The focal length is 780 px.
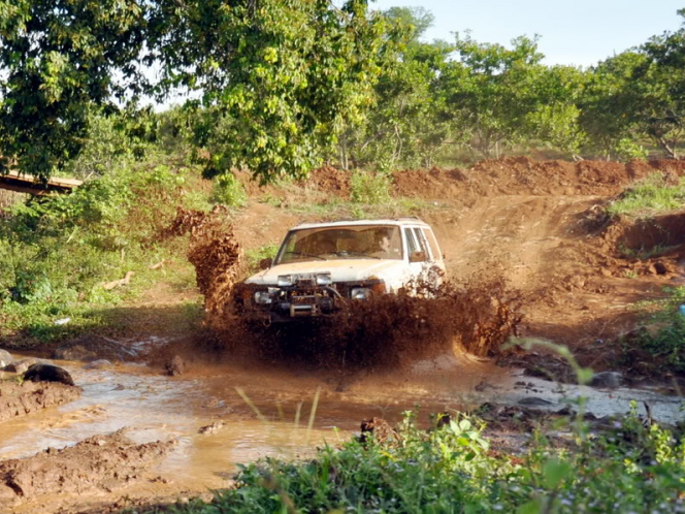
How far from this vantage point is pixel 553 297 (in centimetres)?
1432

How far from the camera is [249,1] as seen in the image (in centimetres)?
1090

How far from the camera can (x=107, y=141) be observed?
25505 mm

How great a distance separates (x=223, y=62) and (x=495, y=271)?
8625 mm

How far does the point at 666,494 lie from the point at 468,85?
36.7 meters

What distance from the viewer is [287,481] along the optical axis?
4.01 metres

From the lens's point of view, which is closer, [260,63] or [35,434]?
[35,434]

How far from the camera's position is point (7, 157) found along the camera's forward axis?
37.6 feet

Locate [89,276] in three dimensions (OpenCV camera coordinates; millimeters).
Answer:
(-5244, 395, 16055)

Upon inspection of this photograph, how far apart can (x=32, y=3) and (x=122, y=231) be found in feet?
27.8

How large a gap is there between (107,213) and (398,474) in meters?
14.6

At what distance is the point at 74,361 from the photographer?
1115 centimetres

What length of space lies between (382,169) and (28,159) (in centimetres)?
1829

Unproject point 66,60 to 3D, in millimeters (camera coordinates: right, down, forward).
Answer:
(-3627, -2583, 10190)

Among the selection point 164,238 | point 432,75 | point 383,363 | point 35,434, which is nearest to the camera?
point 35,434

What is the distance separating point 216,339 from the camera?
10.5 m

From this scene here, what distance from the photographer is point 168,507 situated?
446cm

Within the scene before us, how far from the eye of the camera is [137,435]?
701 cm

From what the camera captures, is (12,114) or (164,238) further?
(164,238)

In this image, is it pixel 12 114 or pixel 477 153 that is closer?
pixel 12 114

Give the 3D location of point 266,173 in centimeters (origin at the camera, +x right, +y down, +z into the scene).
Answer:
(-110, -120, 1125)

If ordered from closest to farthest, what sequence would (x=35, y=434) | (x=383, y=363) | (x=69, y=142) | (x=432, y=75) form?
1. (x=35, y=434)
2. (x=383, y=363)
3. (x=69, y=142)
4. (x=432, y=75)

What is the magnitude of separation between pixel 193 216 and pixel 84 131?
2.64 metres
